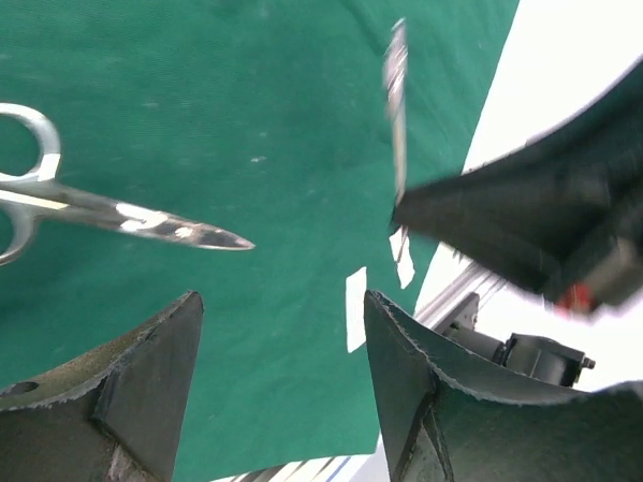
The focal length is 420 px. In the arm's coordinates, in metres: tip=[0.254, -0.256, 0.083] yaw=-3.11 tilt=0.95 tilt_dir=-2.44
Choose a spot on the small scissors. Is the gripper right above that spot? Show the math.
Small scissors: pixel (31, 198)
Where the gripper would land: (173, 248)
Offset right in the picture ≈ -0.054 m
Offset up in the picture ≈ 0.034 m
Picture right, in the arm's axes = (cos(yaw), sin(yaw)) = (cos(-3.11), sin(-3.11)) = (-1.000, -0.032)
Picture up, in the arm's axes = (-sin(yaw), cos(yaw)) = (0.032, -1.000)
Move = offset right × picture right + offset up × picture up = -0.054 × (-1.000, -0.032) + 0.034 × (0.032, -1.000) = (0.055, -0.032) m
Goal = tip + move = (0.254, -0.256) + (0.055, -0.032) = (0.309, -0.288) m
Distance to move = √(0.055² + (-0.032)²) = 0.064 m
Lined up (within 0.02 m)? 0.064 ≥ 0.02, so no
